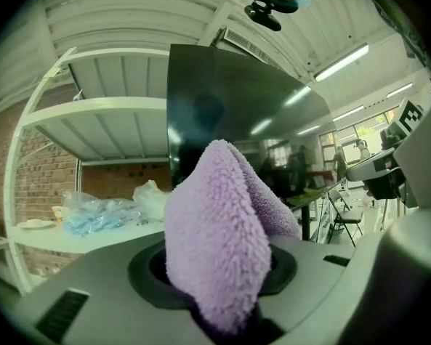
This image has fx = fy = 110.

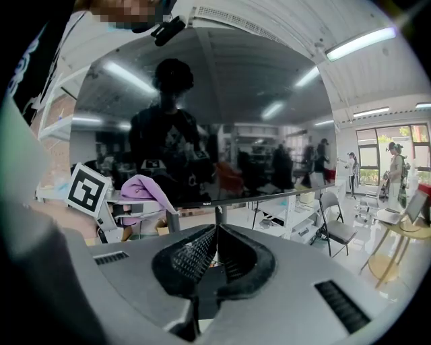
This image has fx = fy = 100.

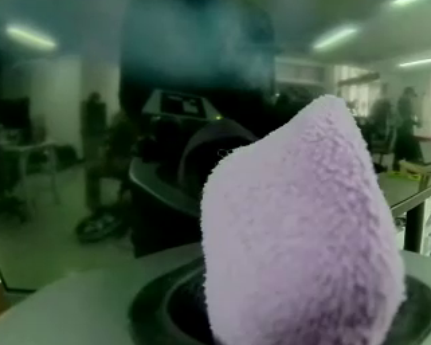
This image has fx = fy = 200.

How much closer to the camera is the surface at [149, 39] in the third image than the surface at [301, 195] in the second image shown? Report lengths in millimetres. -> 1159 millimeters
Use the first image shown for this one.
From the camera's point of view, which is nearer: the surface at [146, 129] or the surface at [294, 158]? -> the surface at [294, 158]
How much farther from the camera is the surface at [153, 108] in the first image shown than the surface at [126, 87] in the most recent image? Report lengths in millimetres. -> 220 millimeters
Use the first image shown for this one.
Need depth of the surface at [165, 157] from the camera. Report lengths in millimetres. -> about 847 millimeters
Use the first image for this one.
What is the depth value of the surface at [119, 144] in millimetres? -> about 500 millimeters
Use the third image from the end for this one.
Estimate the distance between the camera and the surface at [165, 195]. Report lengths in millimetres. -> about 396 millimeters
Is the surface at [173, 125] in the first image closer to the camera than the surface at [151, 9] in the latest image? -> no
